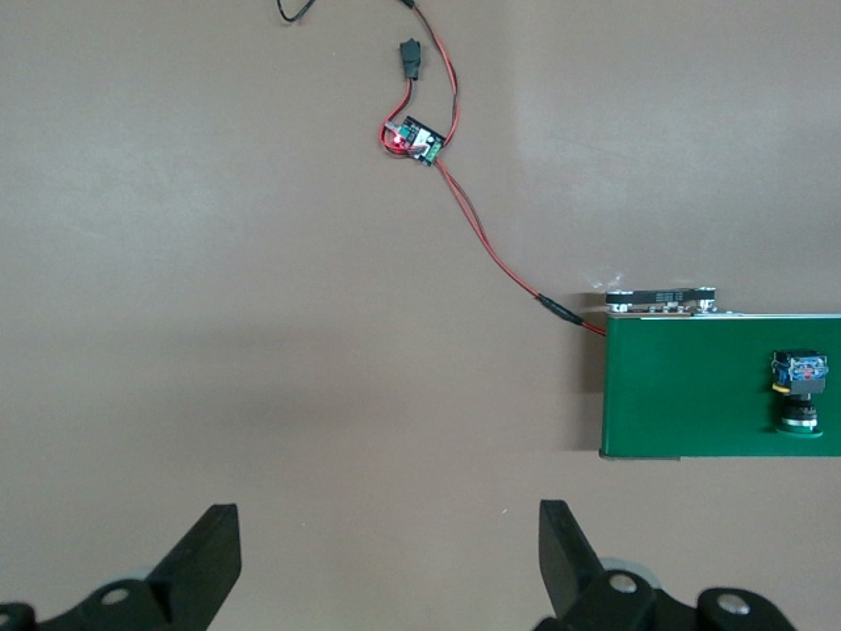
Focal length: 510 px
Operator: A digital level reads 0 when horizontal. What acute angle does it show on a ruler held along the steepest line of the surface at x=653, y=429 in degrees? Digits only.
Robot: 2
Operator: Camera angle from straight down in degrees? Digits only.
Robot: 9
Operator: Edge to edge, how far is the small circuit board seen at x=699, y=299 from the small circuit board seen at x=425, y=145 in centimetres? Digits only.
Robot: 22.7
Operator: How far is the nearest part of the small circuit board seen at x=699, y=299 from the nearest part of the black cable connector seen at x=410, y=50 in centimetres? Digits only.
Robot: 29.7
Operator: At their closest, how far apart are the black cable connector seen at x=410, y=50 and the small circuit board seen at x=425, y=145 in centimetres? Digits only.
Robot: 3.7
